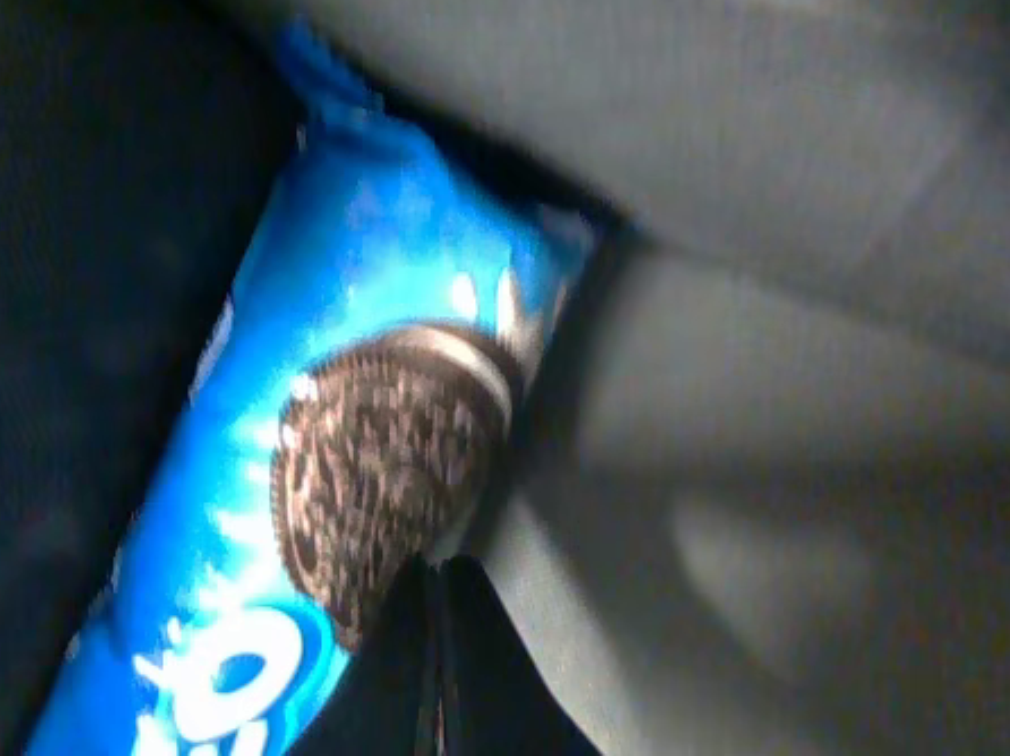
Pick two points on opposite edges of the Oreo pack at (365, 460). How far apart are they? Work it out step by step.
Real size ≈ 3.9 cm
Opposite edges: (192, 399), (474, 499)
Size in the image = √((474 − 192)² + (499 − 399)²) = 299 px
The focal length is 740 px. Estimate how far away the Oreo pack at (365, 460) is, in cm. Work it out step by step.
Depth = focal length × real size / size in the image = 740 × 3.9 / 299 = 9.7 cm
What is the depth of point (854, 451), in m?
0.10
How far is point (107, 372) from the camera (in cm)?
8.5
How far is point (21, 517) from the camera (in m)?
0.08
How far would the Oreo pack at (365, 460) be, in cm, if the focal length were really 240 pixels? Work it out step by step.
Depth = focal length × real size / size in the image = 240 × 3.9 / 299 = 3.1 cm
